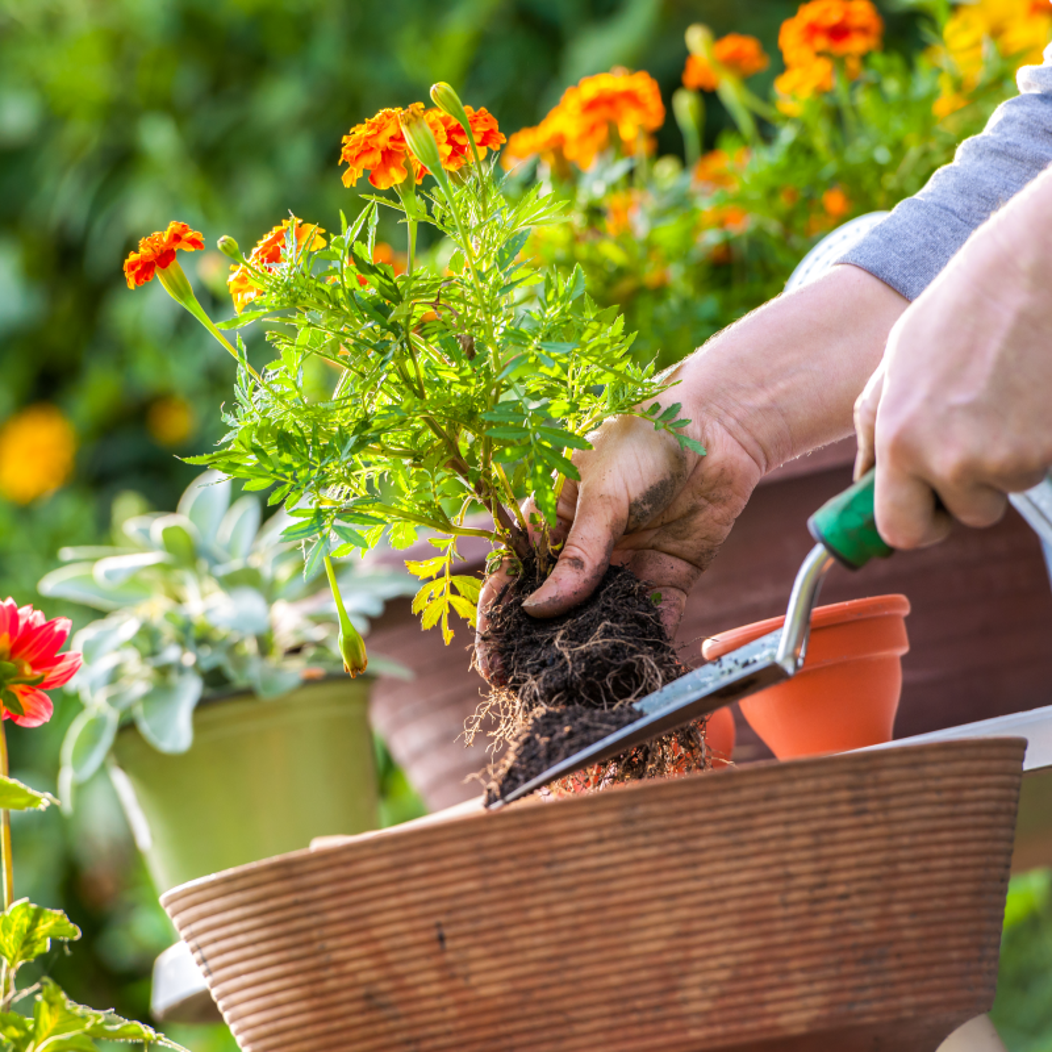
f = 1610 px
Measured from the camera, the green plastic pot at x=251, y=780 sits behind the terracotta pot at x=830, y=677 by 35 cm.
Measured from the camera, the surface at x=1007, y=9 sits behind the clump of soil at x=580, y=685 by 41 cm.
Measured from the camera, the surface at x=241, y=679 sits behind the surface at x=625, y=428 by 36 cm.
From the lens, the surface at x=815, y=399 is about 87 cm away.
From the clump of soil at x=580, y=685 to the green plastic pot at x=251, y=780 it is 45 cm.
